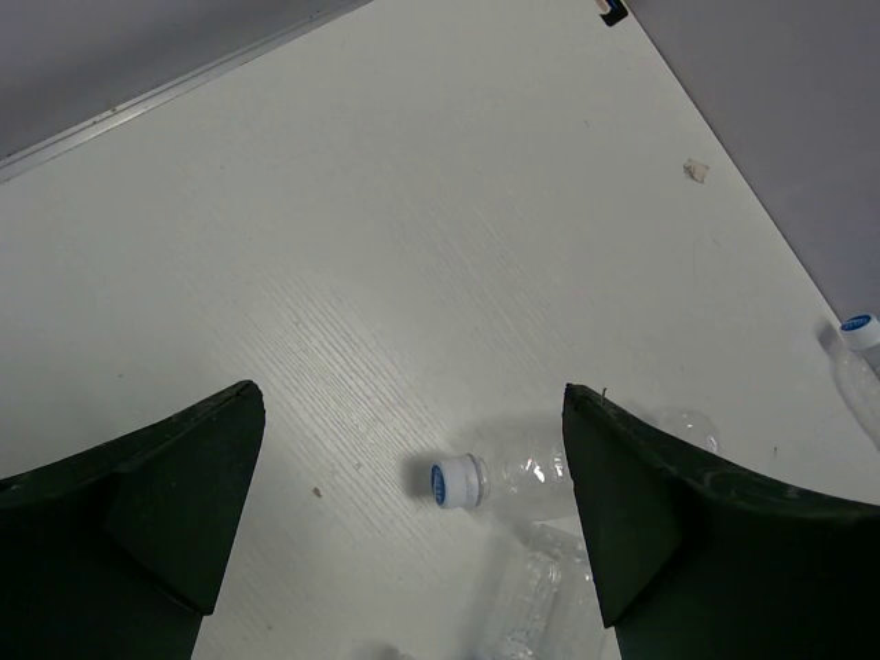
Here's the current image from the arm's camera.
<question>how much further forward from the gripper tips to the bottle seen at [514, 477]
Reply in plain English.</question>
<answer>It's 3.1 inches.</answer>
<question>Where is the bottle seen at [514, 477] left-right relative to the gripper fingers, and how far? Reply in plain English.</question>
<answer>2.5 inches to the right, roughly.</answer>
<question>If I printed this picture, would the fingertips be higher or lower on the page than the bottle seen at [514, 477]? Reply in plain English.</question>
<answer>In the picture, the fingertips appear higher than the bottle seen at [514, 477].</answer>
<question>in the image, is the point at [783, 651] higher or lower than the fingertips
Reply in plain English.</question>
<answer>The point at [783, 651] is lower in the image.</answer>
